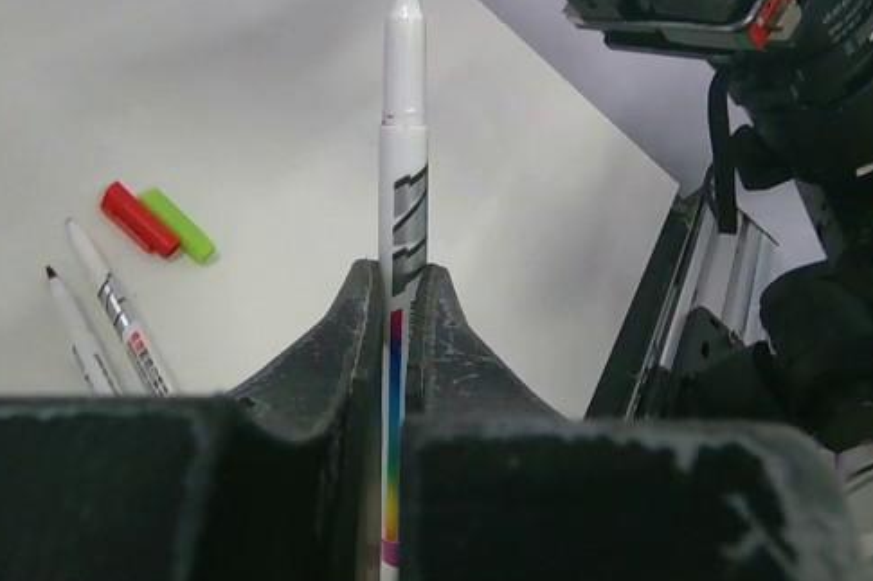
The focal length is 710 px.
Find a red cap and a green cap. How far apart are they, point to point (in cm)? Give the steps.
Red cap: at (121, 205), depth ≈ 32.0 cm
Green cap: at (197, 245), depth ≈ 33.0 cm
Difference across the image ≈ 3.7 cm
Depth difference = 33.0 - 32.0 = 1.0 cm
Total distance = √(difference across the image² + depth difference²) = √(3.7² + 1.0²) = 3.8 cm
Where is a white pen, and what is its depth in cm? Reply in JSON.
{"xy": [108, 290], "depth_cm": 29.4}
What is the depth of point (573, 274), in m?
0.488
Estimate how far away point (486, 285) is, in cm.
43.2
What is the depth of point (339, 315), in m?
0.115
